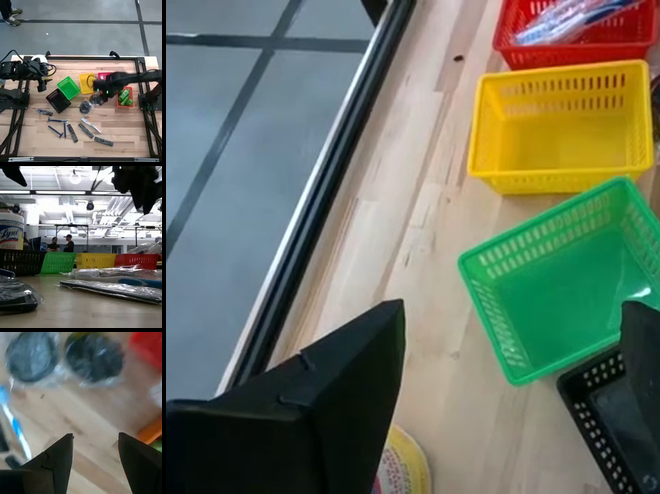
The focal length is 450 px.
Estimate the straight-line distance from the gripper tips to the green basket located at (580, 283). Give it in cm. Use a full sentence. -> The gap between the jaw tips and the green basket located at (580, 283) is about 28.4 centimeters.
